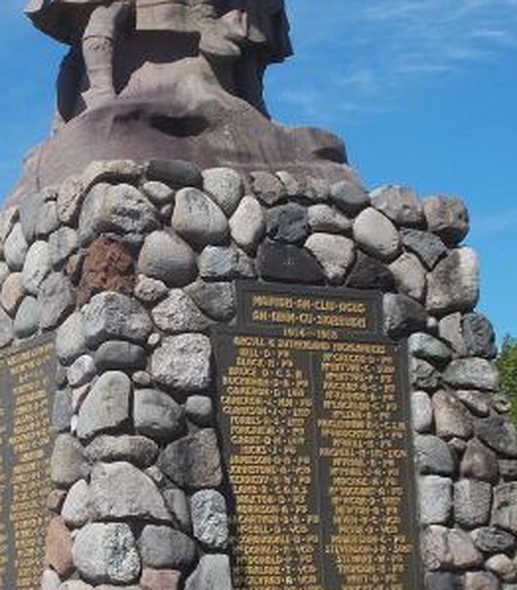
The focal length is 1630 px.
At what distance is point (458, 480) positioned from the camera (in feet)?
31.7

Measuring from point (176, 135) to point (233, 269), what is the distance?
1.04 meters

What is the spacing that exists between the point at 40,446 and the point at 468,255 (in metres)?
2.87

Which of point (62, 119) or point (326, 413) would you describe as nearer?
point (326, 413)

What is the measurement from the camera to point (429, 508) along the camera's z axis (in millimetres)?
9442

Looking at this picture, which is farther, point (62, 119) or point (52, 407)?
point (62, 119)

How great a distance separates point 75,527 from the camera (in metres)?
8.57

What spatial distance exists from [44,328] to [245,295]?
119 centimetres

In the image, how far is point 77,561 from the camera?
27.7ft

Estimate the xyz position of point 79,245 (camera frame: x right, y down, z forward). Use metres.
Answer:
(-0.99, -0.27, 9.03)

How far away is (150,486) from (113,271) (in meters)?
1.19

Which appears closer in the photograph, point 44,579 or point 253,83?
point 44,579

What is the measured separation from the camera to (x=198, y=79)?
33.3 feet

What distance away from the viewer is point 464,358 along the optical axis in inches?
389

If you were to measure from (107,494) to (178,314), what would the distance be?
1090 millimetres

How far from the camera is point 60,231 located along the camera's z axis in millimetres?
9257

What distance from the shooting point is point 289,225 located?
30.9 feet

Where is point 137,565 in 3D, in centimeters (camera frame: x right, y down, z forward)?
(-62, 138, 832)

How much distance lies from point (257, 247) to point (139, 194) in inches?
31.0

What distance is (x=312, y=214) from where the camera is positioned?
956 centimetres

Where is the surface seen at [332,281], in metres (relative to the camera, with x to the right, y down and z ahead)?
(0.43, -0.08, 9.53)
